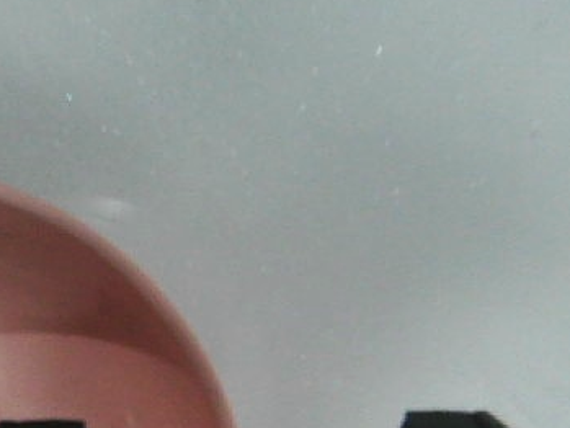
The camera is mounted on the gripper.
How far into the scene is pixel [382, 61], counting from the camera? about 19 centimetres
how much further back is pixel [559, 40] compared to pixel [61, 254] about 4 centimetres
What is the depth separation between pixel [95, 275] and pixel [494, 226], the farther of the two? about 4 centimetres
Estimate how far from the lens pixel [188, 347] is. about 16 centimetres
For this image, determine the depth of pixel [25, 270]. about 16 centimetres
